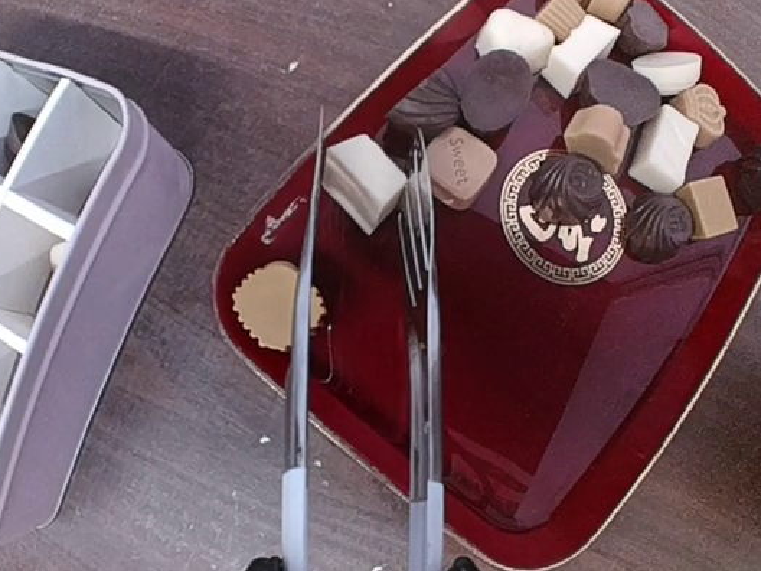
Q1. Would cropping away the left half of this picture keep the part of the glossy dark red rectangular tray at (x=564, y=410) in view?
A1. yes

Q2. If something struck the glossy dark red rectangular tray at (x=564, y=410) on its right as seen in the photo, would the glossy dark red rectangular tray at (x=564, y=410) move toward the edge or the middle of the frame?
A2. the middle

